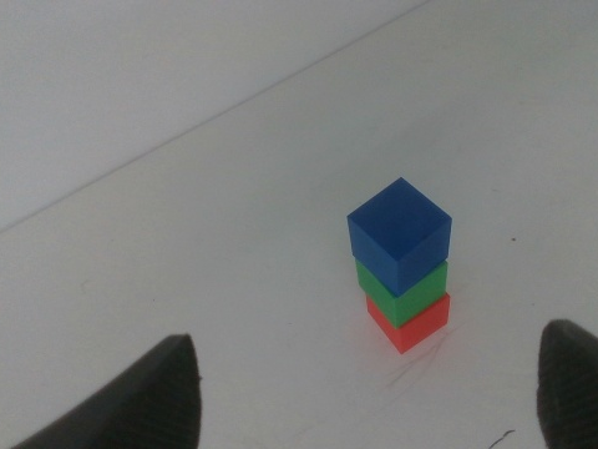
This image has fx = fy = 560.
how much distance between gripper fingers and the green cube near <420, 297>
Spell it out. twelve inches
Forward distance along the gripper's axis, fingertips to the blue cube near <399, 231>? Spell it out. nine inches
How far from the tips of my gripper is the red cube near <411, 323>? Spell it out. thirteen inches
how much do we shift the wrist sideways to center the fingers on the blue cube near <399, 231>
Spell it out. right one inch
